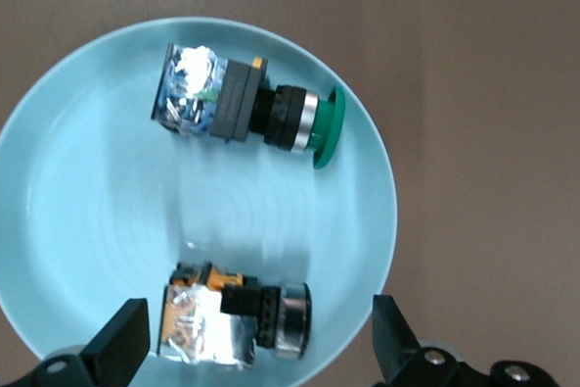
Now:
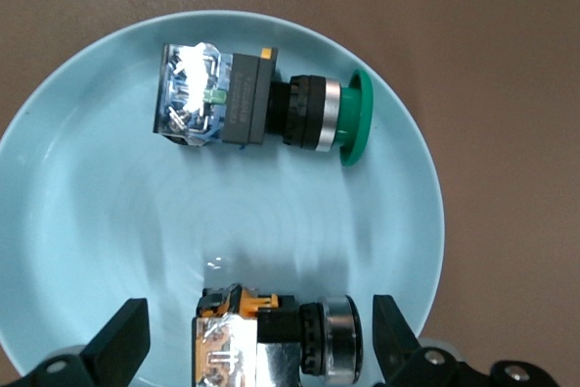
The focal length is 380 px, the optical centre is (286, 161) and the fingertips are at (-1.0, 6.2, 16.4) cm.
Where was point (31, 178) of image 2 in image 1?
[37, 146]
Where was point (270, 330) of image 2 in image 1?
[232, 303]
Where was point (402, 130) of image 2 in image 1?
[369, 144]
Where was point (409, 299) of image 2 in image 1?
[359, 293]
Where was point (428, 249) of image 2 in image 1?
[381, 252]
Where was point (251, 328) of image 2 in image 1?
[216, 300]
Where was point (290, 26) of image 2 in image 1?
[282, 42]
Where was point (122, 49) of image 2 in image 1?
[132, 42]
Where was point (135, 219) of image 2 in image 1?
[125, 195]
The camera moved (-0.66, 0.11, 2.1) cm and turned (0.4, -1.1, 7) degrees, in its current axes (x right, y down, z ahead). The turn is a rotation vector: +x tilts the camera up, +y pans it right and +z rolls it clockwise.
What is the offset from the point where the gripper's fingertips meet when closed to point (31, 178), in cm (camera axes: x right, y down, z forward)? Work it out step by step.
Same point in image 1: (37, 146)
Lens distortion: small
With the camera's turn undone = (37, 146) rotated by (-0.4, 1.1, -7) degrees = (47, 178)
Disparity in x = 47 - 31 = 16 px
Pixels from centre = 47 - 286 = -239 px
Depth = (focal length * move right - pixels from centre * move ahead) / disparity = (380 * (-0.66) - (-239) * 2.1) / 16 = (-250.8 - (-501.9)) / 16 = 251.1 / 16 = 15.7 cm
Right of the camera ≈ -10.7 cm
Down from the camera ≈ 0.7 cm
Offset = (right, down, depth) - fingertips = (-10.7, 0.7, 15.7) - (-1.0, 6.2, 16.4) = (-9.7, -5.5, -0.7) cm
Would the fingertips close on that exact spot? no
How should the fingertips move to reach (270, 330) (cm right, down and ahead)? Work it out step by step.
Same point in image 1: (232, 303)
Lens distortion: small
With the camera's turn undone = (232, 303) rotated by (-0.4, 1.1, -7) degrees = (257, 311)
Disparity in y = 311 - 330 = -19 px
Pixels from centre = 311 - 161 = 150 px
Depth = (focal length * move down - pixels from centre * move ahead) / disparity = (380 * 0.11 - 150 * 2.1) / (-19) = (41.8 - 315) / (-19) = -273.2 / (-19) = 14.4 cm
Right of the camera = (x - centre x) * depth / focal length = (270 - 286) * 14.4 / 380 = -0.6 cm
Down from the camera = (y - centre y) * depth / focal length = (330 - 161) * 14.4 / 380 = 6.4 cm
Offset = (right, down, depth) - fingertips = (-0.6, 6.4, 14.4) - (-1.0, 6.2, 16.4) = (0.4, 0.2, -2.0) cm
Would the fingertips close on that exact spot? yes
